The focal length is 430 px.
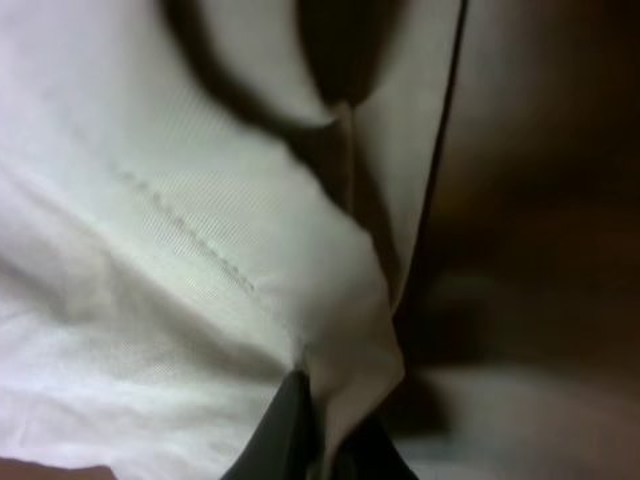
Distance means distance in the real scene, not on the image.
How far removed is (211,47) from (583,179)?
0.07 metres

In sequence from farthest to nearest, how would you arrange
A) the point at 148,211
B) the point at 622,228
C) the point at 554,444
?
the point at 148,211 → the point at 554,444 → the point at 622,228

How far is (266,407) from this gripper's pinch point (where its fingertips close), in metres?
0.03

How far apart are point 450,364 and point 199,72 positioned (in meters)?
0.08

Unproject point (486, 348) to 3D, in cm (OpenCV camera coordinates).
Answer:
(3.2, 2.1, 8.4)

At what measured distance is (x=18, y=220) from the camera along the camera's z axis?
13.7 centimetres

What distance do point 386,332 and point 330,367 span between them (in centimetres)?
1.5

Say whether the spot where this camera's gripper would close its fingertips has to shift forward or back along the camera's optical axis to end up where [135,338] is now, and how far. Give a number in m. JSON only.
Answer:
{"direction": "forward", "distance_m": 0.039}

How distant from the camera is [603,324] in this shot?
2.79 inches

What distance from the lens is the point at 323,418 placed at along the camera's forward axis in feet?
0.26

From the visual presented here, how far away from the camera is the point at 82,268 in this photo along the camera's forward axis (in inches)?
5.26

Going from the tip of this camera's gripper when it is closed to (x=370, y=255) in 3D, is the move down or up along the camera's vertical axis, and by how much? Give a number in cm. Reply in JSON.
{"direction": "up", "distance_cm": 3.1}

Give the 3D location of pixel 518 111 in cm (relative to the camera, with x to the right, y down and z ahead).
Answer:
(3.0, -2.0, 6.5)

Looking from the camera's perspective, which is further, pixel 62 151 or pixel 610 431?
pixel 62 151

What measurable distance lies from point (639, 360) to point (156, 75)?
0.10 metres

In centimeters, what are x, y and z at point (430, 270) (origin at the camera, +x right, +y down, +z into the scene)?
(2.1, 0.6, 8.2)

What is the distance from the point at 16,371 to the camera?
16.9cm

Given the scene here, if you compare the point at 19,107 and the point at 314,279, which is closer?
the point at 314,279

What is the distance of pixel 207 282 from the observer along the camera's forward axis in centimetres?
11.0

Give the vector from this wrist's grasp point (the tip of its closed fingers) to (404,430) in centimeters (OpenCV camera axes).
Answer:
(2.0, 1.1, 0.9)

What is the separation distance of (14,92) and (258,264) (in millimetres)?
80

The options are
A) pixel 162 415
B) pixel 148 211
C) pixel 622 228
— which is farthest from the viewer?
pixel 162 415

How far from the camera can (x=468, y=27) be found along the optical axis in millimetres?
63

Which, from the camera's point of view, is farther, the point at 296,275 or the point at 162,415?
the point at 162,415

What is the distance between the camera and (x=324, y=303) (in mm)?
93

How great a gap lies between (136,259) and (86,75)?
0.158 feet

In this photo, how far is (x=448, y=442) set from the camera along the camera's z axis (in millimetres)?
101
